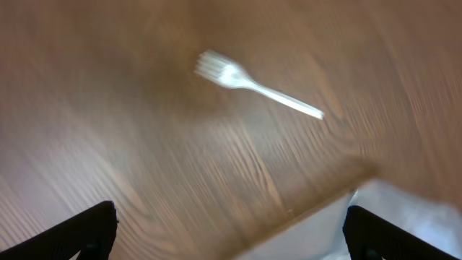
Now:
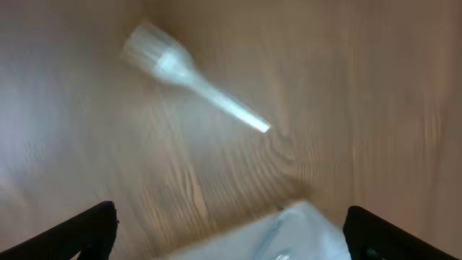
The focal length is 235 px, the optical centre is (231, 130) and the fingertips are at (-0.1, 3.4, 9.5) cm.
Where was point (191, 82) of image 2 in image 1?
[249, 84]
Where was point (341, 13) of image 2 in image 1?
out of view
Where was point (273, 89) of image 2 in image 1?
[319, 80]
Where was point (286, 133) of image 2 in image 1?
[341, 117]
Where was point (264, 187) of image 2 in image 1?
[330, 170]
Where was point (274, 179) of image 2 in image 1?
[339, 161]
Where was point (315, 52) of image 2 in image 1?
[349, 39]
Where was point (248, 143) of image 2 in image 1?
[307, 130]
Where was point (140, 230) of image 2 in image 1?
[227, 223]
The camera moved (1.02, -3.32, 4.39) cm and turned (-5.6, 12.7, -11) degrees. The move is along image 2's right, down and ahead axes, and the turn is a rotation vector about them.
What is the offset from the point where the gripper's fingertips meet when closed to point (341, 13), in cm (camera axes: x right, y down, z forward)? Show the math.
Same point in image 1: out of view, so can't triangulate
Estimated depth ≈ 25.4 cm
Right of the camera ≈ 12.0 cm
Down from the camera ≈ -12.8 cm
From the fingertips = (right, down, depth) − fingertips = (12.0, -12.8, 25.4) − (-0.1, 3.4, 9.5) = (12.1, -16.2, 15.9) cm
Is that point where the fingertips would close? no
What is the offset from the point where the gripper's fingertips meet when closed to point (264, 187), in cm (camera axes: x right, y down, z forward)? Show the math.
Same point in image 1: (330, 170)
Lens distortion: small
With the camera's turn undone = (330, 170) rotated by (5.6, -12.7, 11) degrees = (266, 157)
Shift in y = 157 − 187 = -30 px
Pixels from centre = 157 − 130 = 27 px
Depth = (focal length × move down − pixels from centre × move ahead) / shift = (235 × (-3.32) − 27 × 4.39) / (-30) = (-780.2 − 118.53) / (-30) = -898.73 / (-30) = 30.0 cm
Right of the camera = (x − centre x) × depth / focal length = (264 − 231) × 30.0 / 235 = 4.2 cm
Down from the camera = (y − centre y) × depth / focal length = (187 − 130) × 30.0 / 235 = 7.3 cm
From the fingertips = (right, down, depth) − fingertips = (4.2, 7.3, 30.0) − (-0.1, 3.4, 9.5) = (4.3, 3.9, 20.5) cm
Is that point where the fingertips would close? no
